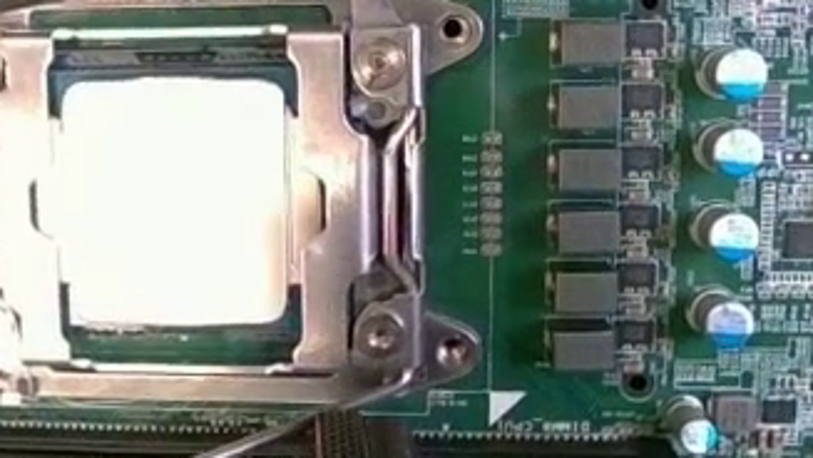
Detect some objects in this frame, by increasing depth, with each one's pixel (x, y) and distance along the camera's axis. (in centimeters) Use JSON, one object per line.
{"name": "blue silver capacitor", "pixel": [739, 75], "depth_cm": 15.3}
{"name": "blue silver capacitor", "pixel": [729, 150], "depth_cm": 15.5}
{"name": "blue silver capacitor", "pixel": [724, 232], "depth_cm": 15.7}
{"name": "blue silver capacitor", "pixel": [729, 324], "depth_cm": 15.9}
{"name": "blue silver capacitor", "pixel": [684, 419], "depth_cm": 16.4}

